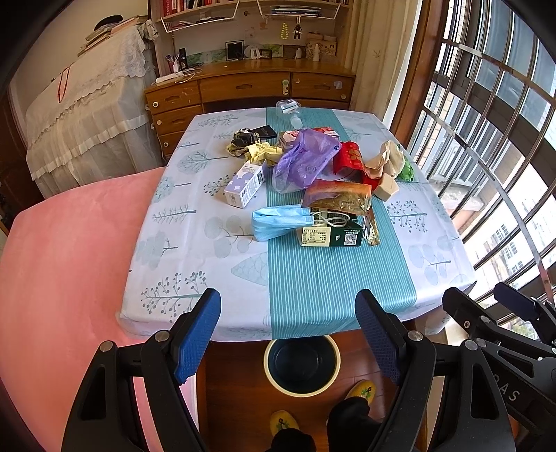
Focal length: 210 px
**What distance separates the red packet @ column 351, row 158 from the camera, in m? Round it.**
0.38 meters.

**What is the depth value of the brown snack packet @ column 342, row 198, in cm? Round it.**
30 centimeters.

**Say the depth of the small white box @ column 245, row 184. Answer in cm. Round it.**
35 centimeters.

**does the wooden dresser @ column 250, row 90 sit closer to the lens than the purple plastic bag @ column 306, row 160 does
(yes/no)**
No.

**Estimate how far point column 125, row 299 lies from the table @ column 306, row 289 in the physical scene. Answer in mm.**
284 millimeters.

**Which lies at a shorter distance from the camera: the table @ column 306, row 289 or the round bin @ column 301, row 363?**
The table.

